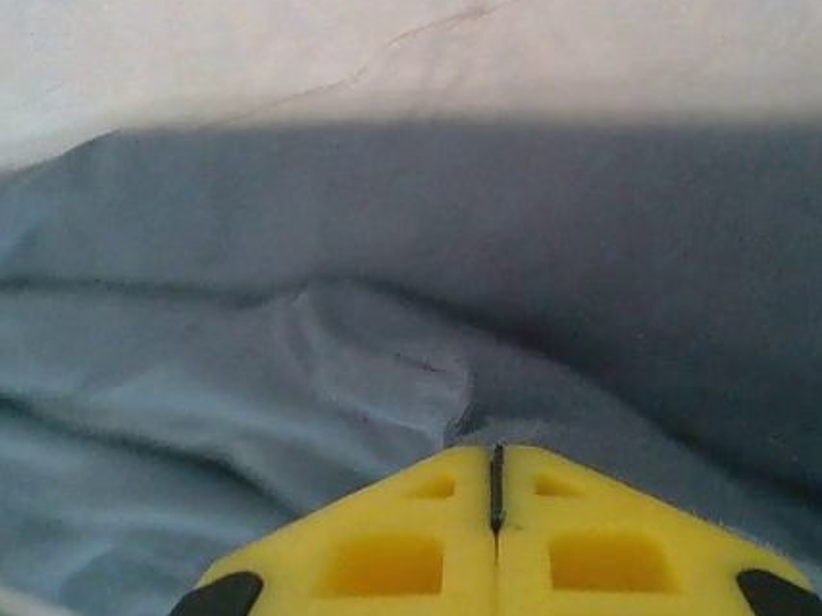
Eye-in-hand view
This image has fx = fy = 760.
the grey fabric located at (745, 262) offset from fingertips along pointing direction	0.055 metres
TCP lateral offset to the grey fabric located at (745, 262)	0.048 metres to the right
